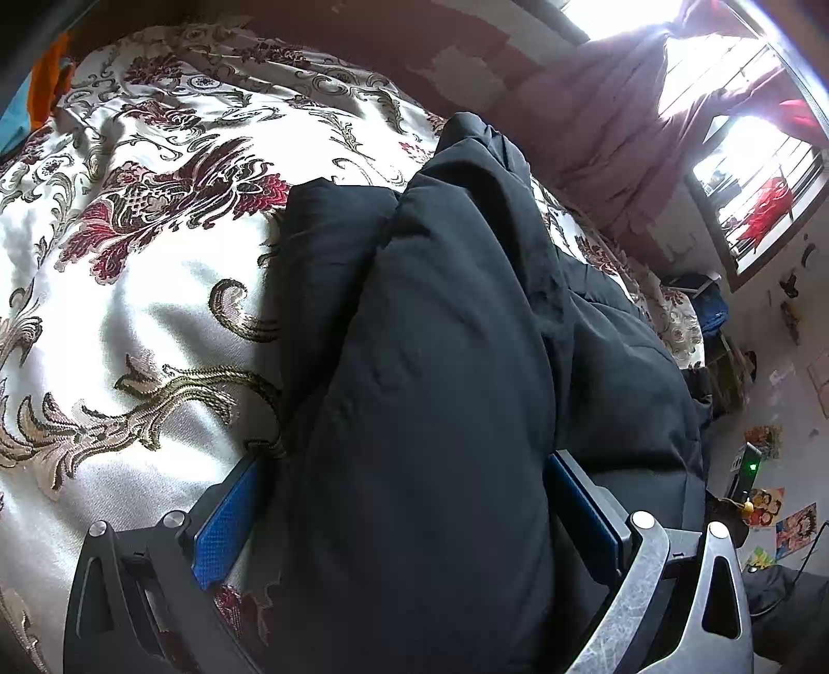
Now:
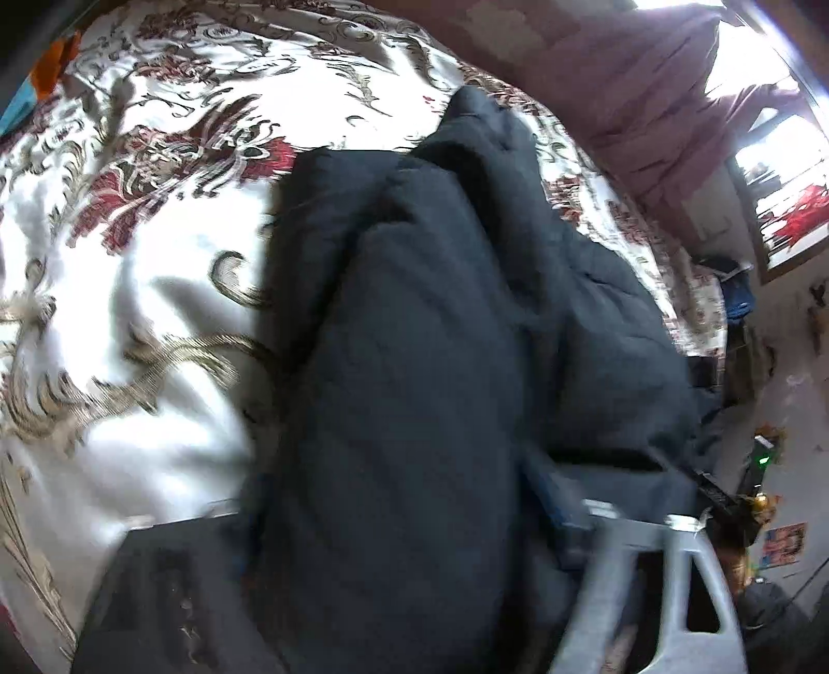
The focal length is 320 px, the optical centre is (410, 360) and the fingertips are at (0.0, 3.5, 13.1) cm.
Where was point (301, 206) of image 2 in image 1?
[301, 234]
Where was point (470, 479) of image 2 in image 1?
[504, 488]
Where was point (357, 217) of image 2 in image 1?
[358, 243]
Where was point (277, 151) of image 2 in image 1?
[271, 187]
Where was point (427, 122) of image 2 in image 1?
[407, 166]
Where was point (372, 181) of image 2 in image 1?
[368, 211]
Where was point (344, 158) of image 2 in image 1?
[340, 190]
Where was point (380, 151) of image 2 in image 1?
[372, 186]
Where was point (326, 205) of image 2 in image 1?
[326, 232]
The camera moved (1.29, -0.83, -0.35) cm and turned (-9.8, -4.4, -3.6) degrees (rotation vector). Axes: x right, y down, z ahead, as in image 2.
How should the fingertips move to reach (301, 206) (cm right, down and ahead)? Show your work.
Same point in image 1: (301, 234)
Lens distortion: too large to triangulate
Depth by eye ~ 11.4 cm
Right of the camera ~ -4.4 cm
Down from the camera ~ -6.3 cm
Offset = (right, down, depth) - fingertips = (-4.4, -6.3, 11.4) - (0.0, 3.5, 13.1) = (-4.4, -9.8, -1.7) cm
If I closed now, would that point be between the fingertips? no
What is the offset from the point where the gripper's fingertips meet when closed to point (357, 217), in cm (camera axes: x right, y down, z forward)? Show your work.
Same point in image 1: (358, 243)
Lens distortion: too large to triangulate
Depth by eye ~ 11.1 cm
Right of the camera ~ -2.0 cm
Down from the camera ~ -5.4 cm
Offset = (right, down, depth) - fingertips = (-2.0, -5.4, 11.1) - (0.0, 3.5, 13.1) = (-2.0, -8.9, -2.0) cm
If I closed now, would that point be between the fingertips? no
